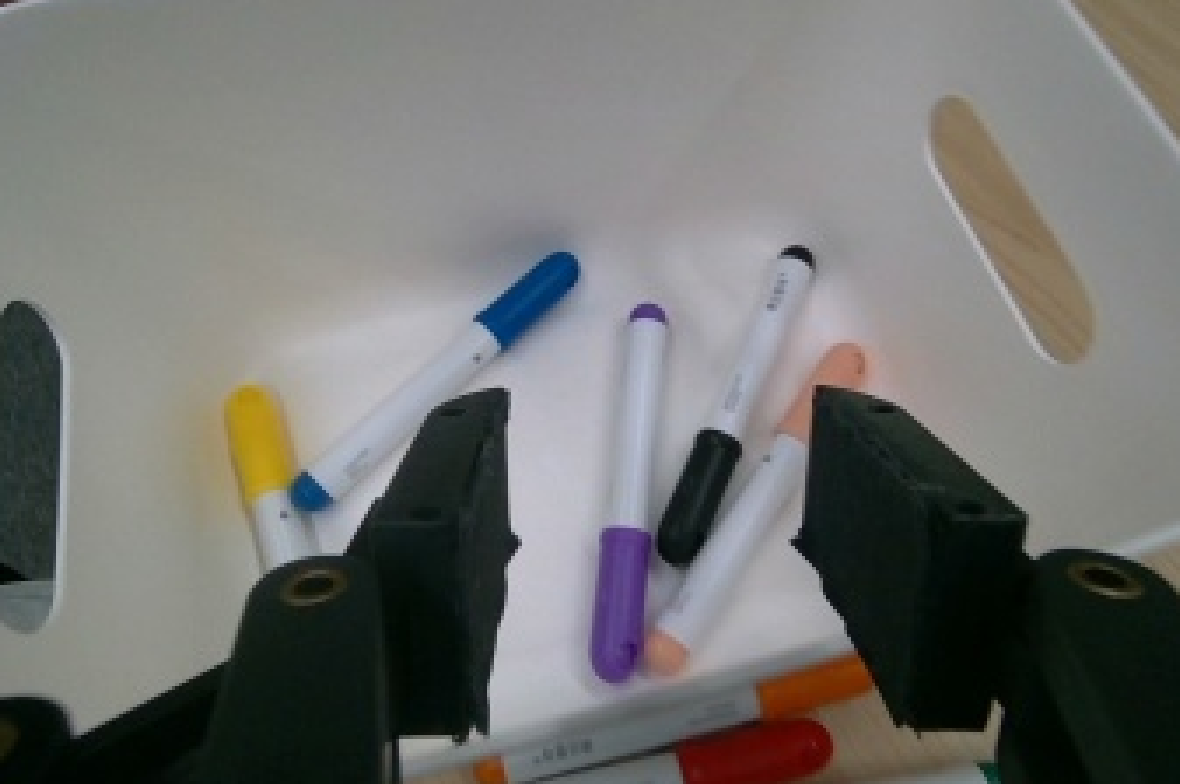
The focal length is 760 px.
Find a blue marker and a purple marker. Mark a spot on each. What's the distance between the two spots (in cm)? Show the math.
Blue marker: at (432, 376), depth ~ 27.6 cm
Purple marker: at (632, 481), depth ~ 26.3 cm
Difference in the image plane ~ 8.0 cm
Depth difference = 27.6 - 26.3 = 1.3 cm
Straight-line distance = sqrt(difference in the image plane**2 + depth difference**2) = sqrt(8.0**2 + 1.3**2) = 8.1 cm
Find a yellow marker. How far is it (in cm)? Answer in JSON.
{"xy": [257, 467], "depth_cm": 25.9}
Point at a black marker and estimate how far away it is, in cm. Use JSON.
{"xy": [737, 400], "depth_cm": 26.9}
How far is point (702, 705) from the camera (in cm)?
23.0
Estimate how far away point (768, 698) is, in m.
0.230
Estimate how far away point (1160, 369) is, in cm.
16.0
